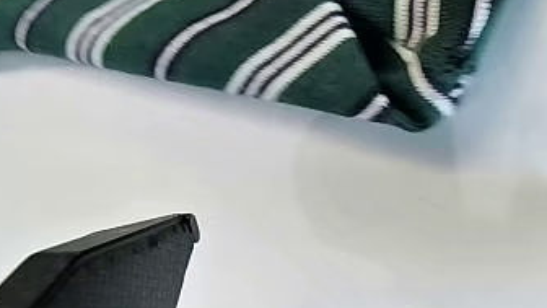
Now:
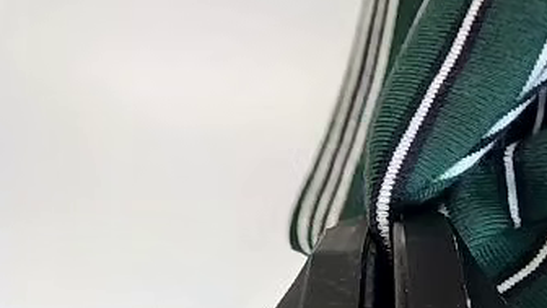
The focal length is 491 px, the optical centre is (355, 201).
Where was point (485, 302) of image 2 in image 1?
on the gripper
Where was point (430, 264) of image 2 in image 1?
on the gripper
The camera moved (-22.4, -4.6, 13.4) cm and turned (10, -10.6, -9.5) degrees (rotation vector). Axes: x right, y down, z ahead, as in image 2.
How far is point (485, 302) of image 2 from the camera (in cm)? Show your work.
Match in image 1: it moves with the camera, so can't triangulate
Depth ≈ 6.9 cm
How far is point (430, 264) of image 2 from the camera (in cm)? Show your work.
Match in image 1: it moves with the camera, so can't triangulate
Depth ≈ 7.3 cm
